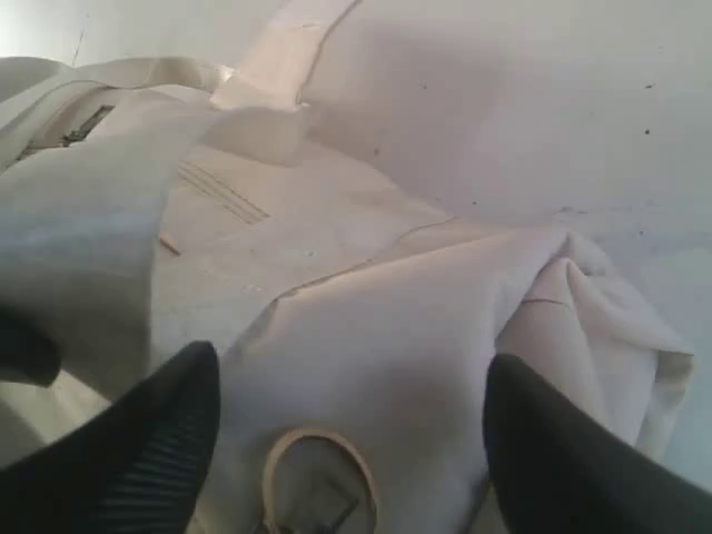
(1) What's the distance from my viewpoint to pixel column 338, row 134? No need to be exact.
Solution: Maybe 32 centimetres.
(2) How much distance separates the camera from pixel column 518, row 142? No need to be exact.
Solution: It's about 28 centimetres away.
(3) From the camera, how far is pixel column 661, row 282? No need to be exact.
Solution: I'd estimate 25 centimetres.
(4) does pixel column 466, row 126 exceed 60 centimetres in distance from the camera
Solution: no
